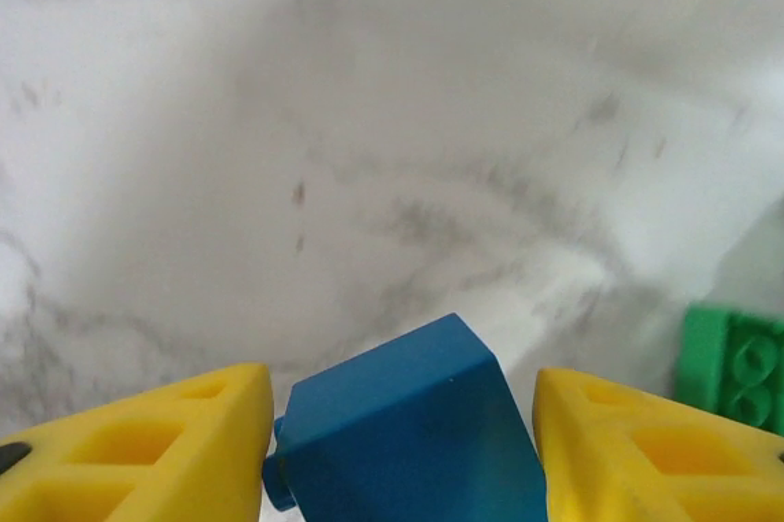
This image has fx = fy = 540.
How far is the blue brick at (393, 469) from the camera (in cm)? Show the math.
Physical size ~ 3.8 cm
Edge pixels: (302, 511), (519, 414)
Size in pixels = sqrt((519 - 302)**2 + (511 - 414)**2) = 238 px
Distance from the camera = focal length * physical size / size in pixels = 540 * 3.8 / 238 = 8.6 cm
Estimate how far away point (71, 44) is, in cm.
17.8
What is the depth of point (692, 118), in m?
0.21
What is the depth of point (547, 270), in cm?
19.3
